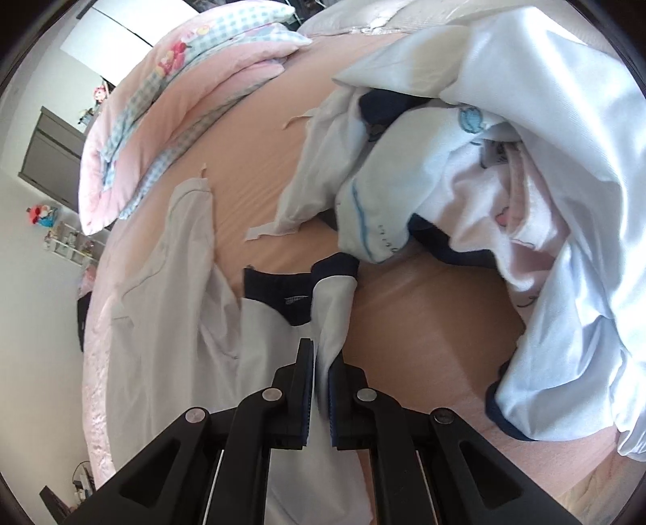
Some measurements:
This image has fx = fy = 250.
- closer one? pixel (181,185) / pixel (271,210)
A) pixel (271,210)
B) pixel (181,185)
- A
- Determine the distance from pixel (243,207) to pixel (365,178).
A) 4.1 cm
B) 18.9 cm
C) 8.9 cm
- B
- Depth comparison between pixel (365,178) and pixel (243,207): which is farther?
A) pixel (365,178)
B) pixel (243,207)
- B
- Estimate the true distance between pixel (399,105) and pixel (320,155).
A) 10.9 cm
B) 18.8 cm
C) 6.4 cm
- C
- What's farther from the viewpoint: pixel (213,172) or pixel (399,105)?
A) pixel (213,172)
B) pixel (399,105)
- A
